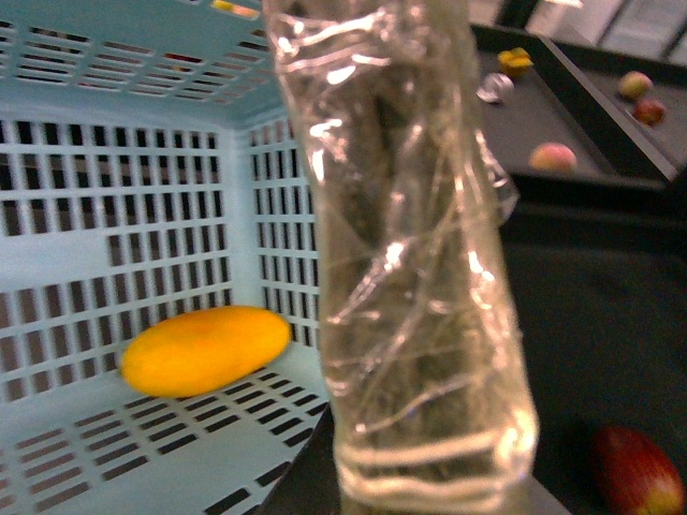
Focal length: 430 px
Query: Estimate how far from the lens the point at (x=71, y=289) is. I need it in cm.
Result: 29.0 centimeters
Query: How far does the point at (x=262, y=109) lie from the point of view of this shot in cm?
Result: 31.5 centimeters
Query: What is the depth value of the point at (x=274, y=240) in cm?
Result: 34.4 centimeters
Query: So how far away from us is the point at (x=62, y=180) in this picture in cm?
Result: 28.2 centimeters
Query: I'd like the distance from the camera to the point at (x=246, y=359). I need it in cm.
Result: 30.4 centimeters
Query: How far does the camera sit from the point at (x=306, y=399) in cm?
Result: 28.9 centimeters
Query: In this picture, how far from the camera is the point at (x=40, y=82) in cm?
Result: 24.3 centimeters
